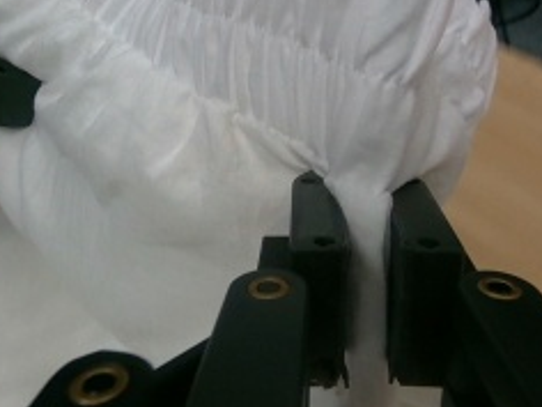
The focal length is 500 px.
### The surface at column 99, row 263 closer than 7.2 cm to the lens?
no

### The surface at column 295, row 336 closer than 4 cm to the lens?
no

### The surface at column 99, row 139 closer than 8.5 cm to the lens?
no

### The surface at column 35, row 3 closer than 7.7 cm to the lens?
no

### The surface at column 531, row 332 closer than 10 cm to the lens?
yes

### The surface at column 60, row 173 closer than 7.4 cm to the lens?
no

